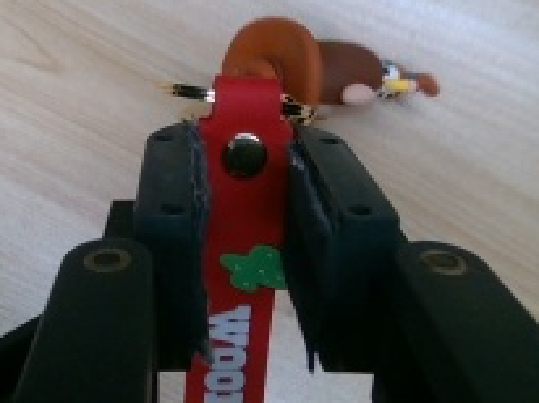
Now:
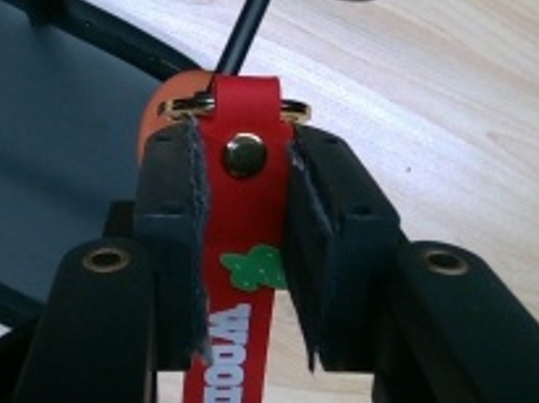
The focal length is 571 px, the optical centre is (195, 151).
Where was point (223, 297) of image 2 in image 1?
moved
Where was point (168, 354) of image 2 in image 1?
on the gripper
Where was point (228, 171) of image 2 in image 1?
moved
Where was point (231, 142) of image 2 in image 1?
moved
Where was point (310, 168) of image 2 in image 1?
on the gripper
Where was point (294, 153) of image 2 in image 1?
on the gripper
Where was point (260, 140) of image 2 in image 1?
moved
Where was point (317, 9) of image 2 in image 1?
out of view
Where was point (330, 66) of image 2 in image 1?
out of view
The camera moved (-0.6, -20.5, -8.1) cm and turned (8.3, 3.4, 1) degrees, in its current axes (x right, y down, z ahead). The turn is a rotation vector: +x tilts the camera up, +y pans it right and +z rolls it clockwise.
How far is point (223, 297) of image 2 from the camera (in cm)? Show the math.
Same point in image 1: it moved, so can't triangulate
Depth ≈ 10.9 cm
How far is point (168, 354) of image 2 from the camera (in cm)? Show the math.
Same point in image 1: it moves with the camera, so can't triangulate
Depth ≈ 8.2 cm
